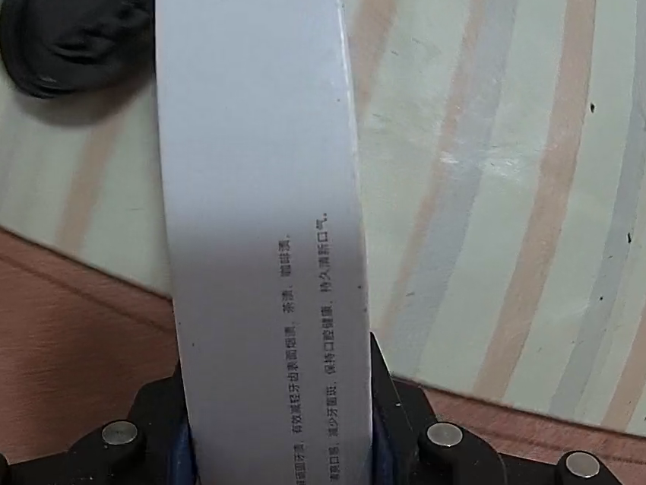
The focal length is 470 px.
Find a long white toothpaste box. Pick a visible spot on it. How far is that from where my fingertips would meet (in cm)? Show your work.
Where the fingertips would meet: at (283, 351), depth ~ 12.9 cm
Long white toothpaste box: at (256, 118), depth ~ 7.7 cm
Ahead = object depth - fingertip depth = 7.7 - 12.9 = -5.2 cm
Right of the fingertips ~ -0.5 cm
Down from the fingertips ~ -5.4 cm
Total distance = sqrt(ahead**2 + right**2 + down**2) = sqrt((-5.2)**2 + (-0.5)**2 + (-5.4)**2) = 7.5 cm
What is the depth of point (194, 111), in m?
0.078
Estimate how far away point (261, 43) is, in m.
0.076
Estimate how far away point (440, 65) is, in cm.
16.3
